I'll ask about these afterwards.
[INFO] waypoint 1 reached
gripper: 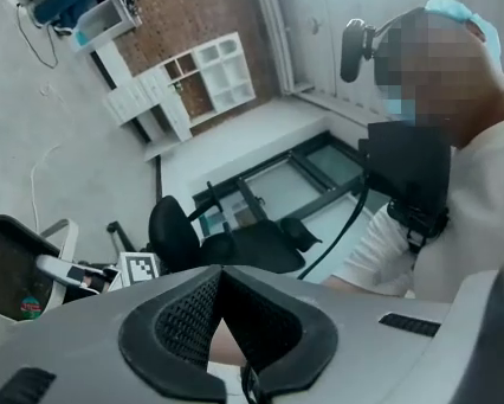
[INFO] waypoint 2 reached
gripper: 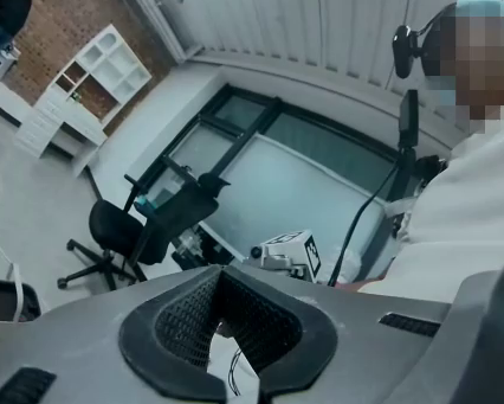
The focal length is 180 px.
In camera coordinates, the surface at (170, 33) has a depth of 1.79m.
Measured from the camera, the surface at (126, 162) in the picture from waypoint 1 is 1.58m away.
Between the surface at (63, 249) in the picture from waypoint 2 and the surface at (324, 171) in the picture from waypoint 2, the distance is 2.48m.
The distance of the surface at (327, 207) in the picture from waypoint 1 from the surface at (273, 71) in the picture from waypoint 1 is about 2.44m.
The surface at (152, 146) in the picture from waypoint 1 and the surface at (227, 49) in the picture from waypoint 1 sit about 1.82m from each other.
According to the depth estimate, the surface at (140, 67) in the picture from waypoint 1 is 1.75m from the camera.
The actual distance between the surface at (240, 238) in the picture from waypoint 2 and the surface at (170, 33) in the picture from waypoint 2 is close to 3.07m.
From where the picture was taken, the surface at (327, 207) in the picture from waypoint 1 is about 1.94m away.
